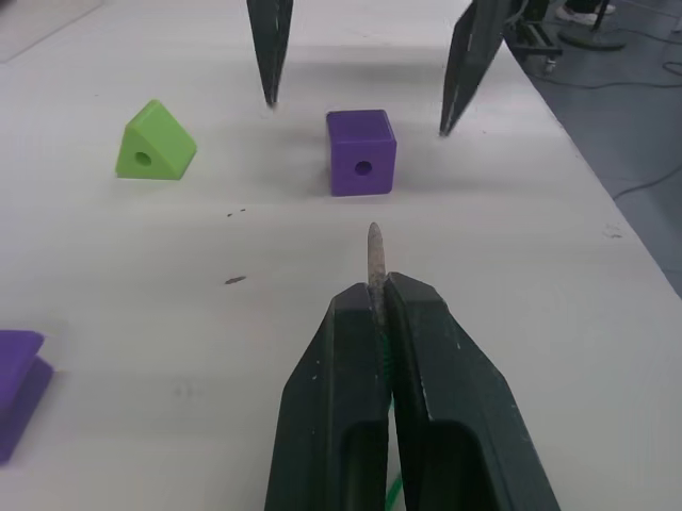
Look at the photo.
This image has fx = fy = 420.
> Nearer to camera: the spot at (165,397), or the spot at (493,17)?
spot at (165,397)
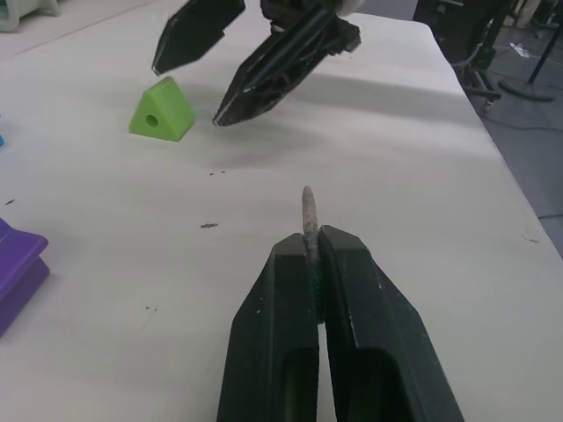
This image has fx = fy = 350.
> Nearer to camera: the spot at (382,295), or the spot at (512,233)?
spot at (382,295)
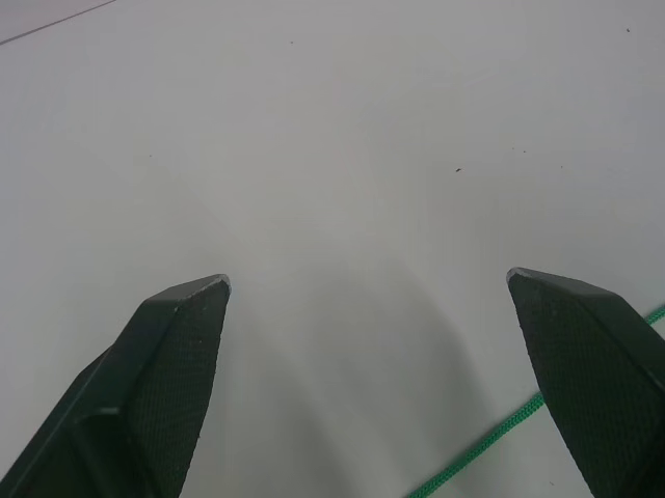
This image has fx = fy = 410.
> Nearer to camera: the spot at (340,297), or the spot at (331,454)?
spot at (331,454)
